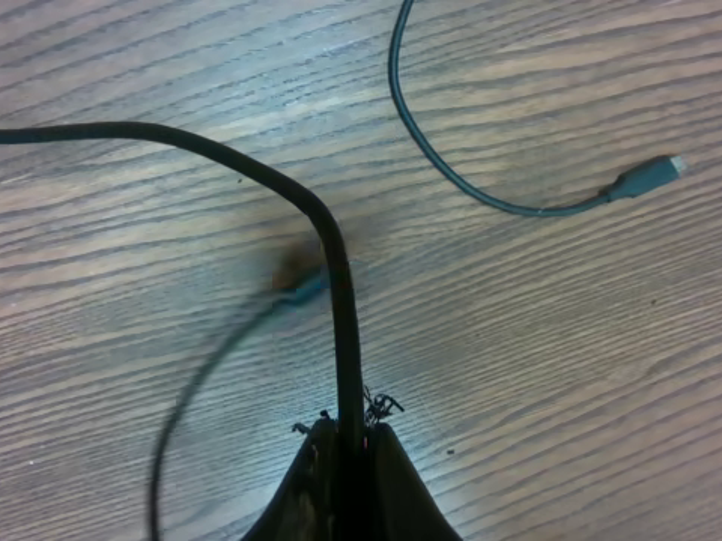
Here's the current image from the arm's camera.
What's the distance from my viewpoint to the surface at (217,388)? 8.7 inches
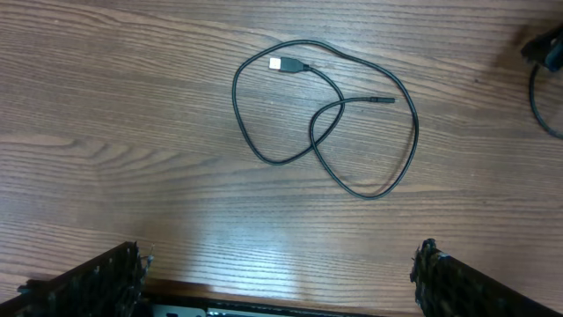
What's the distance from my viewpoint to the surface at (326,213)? 15.3 inches
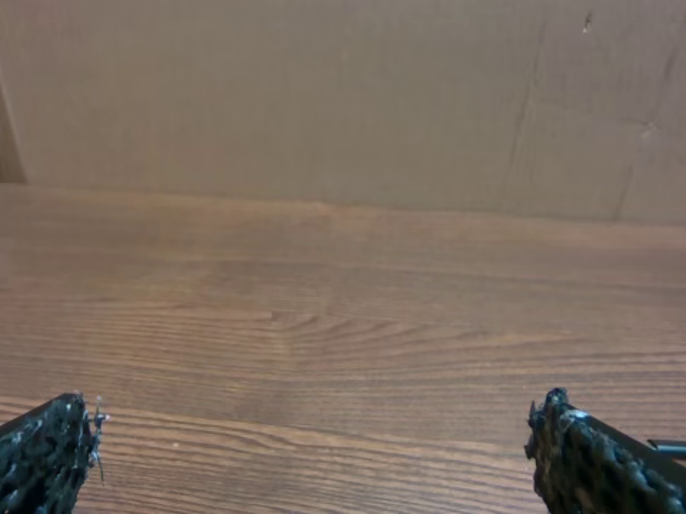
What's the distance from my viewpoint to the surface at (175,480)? 10.4 inches
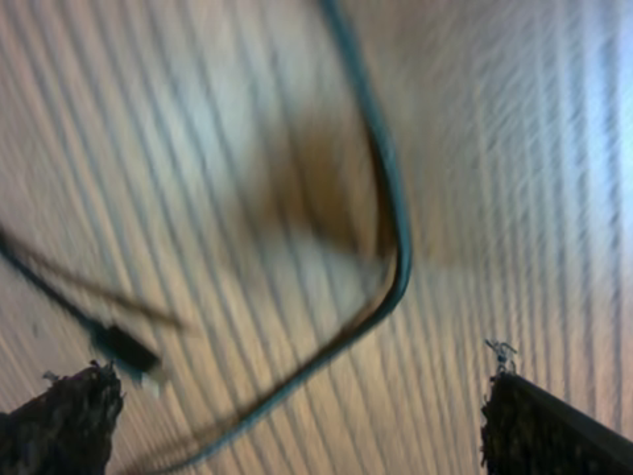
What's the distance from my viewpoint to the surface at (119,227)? 5.6 inches
